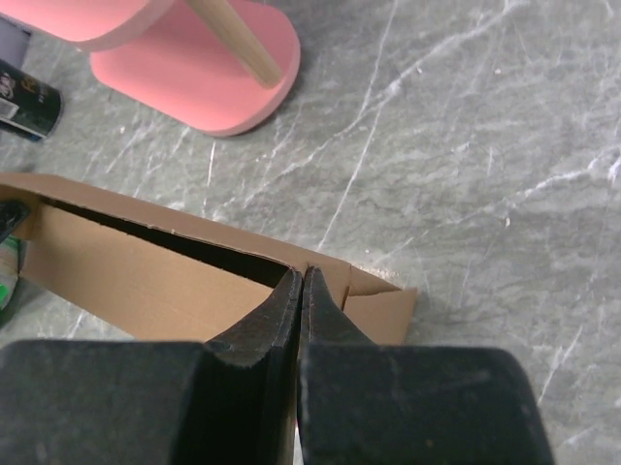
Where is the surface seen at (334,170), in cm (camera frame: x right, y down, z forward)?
(1.8, -6.5, 41.5)

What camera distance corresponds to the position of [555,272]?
313mm

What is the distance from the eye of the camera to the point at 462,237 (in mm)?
348

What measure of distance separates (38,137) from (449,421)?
0.799m

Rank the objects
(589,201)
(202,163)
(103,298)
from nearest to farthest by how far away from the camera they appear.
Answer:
(103,298)
(589,201)
(202,163)

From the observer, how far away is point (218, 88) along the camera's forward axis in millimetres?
473

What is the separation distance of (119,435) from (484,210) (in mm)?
360

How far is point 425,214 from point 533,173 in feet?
0.327

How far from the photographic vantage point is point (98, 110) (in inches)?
23.92

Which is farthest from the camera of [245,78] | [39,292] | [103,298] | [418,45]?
[39,292]

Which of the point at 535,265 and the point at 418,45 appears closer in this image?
the point at 535,265

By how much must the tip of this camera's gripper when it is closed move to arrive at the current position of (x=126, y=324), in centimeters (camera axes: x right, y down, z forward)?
(-11.4, 4.0, 8.7)

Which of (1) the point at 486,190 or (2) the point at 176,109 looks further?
(2) the point at 176,109

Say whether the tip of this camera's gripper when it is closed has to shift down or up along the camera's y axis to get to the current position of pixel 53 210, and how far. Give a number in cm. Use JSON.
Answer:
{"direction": "up", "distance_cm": 3.3}

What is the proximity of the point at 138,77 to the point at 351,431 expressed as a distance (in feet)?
2.040

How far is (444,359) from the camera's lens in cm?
3.3

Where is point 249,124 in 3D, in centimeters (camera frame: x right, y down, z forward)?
(-8.0, -12.6, 45.1)

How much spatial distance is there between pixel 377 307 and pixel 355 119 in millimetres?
261

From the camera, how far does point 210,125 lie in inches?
18.34

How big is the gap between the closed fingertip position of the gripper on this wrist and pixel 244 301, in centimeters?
6.3

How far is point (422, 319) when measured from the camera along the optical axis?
344mm

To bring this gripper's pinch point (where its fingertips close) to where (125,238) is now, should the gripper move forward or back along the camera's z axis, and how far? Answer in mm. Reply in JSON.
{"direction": "forward", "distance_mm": 94}

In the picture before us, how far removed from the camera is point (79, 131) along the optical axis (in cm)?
61.6

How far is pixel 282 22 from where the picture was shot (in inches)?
18.00

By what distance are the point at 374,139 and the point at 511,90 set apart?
138 mm

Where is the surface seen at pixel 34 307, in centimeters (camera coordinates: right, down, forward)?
(-41.8, 11.4, 55.6)

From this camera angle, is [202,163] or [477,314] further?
[202,163]
